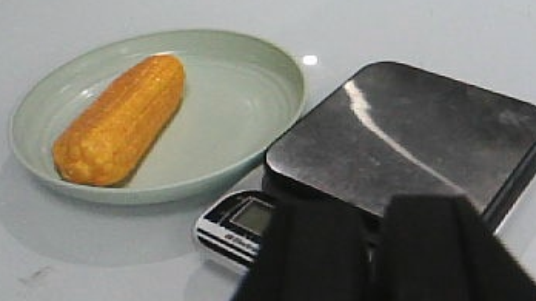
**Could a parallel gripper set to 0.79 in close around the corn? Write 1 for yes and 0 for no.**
0

